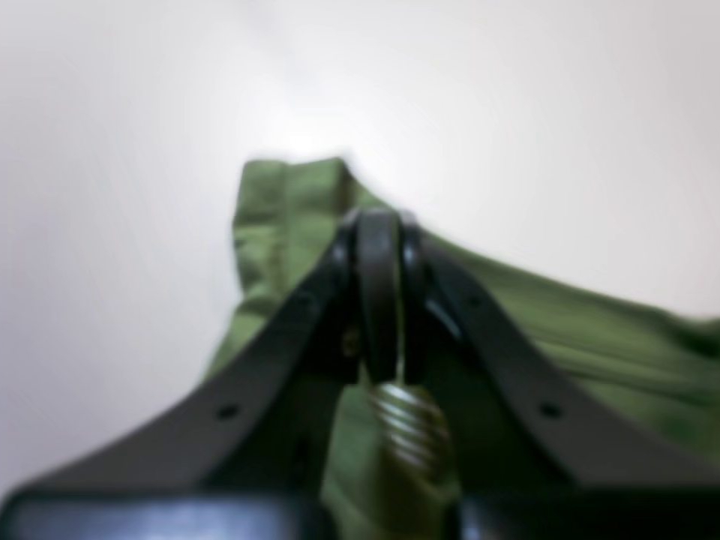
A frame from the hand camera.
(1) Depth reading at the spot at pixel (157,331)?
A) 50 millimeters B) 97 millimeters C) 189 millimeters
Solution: C) 189 millimeters
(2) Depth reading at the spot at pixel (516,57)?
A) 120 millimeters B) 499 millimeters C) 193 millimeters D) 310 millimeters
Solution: C) 193 millimeters
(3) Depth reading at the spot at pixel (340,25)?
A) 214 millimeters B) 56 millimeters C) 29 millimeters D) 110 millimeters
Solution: A) 214 millimeters
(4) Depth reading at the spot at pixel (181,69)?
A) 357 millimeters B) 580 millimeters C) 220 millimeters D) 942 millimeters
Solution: C) 220 millimeters
